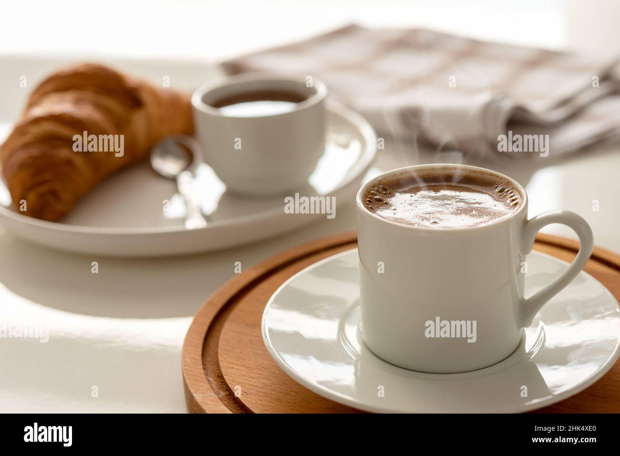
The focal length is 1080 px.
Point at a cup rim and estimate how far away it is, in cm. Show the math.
Position in the image: (440, 167)
Endpoints: (355, 196), (526, 199)
Span in the image = √((526 − 355)² + (199 − 196)²) = 171 px
Actual span ≈ 6.2 cm
Distance = focal length × actual span ÷ span in the image = 1080 × 6.2 ÷ 171 = 39.2 cm
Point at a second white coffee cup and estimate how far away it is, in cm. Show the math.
Position in the image: (262, 135)
Endpoints: (195, 127), (324, 138)
Span in the image = √((324 − 195)² + (138 − 127)²) = 129 px
Actual span ≈ 6.5 cm
Distance = focal length × actual span ÷ span in the image = 1080 × 6.5 ÷ 129 = 54.4 cm
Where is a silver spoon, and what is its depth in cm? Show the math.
Position in the image: (181, 170)
Endpoints: (169, 137), (199, 227)
Span in the image = √((199 − 169)² + (227 − 137)²) = 95 px
Actual span ≈ 5.2 cm
Distance = focal length × actual span ÷ span in the image = 1080 × 5.2 ÷ 95 = 59.1 cm
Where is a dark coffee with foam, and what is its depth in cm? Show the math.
Position in the image: (442, 200)
Endpoints: (362, 201), (522, 199)
Span in the image = √((522 − 362)² + (201 − 199)²) = 160 px
Actual span ≈ 5.9 cm
Distance = focal length × actual span ÷ span in the image = 1080 × 5.9 ÷ 160 = 39.8 cm
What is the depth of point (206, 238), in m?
0.485
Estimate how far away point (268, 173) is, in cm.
53.8
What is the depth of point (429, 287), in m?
0.369
